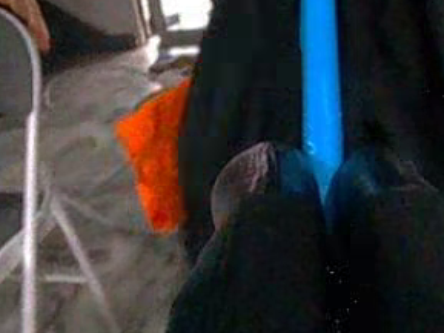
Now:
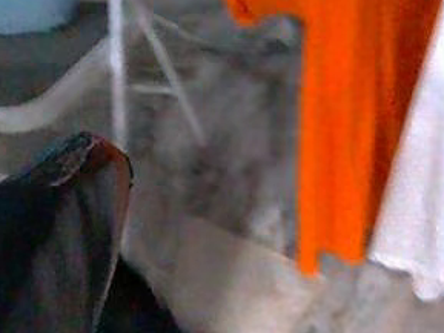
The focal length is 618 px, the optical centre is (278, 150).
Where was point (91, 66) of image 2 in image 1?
[3, 262]
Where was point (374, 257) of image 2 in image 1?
out of view
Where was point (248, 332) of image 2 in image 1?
out of view
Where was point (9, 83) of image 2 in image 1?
out of view
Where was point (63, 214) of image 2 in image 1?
on the gripper
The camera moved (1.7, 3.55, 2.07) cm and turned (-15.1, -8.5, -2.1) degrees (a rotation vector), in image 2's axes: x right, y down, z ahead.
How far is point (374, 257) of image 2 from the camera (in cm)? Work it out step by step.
Match in image 1: out of view, so can't triangulate
Depth by eye ≈ 81.6 cm
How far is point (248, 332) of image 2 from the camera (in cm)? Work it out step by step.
Match in image 1: out of view, so can't triangulate
Depth by eye ≈ 100.1 cm
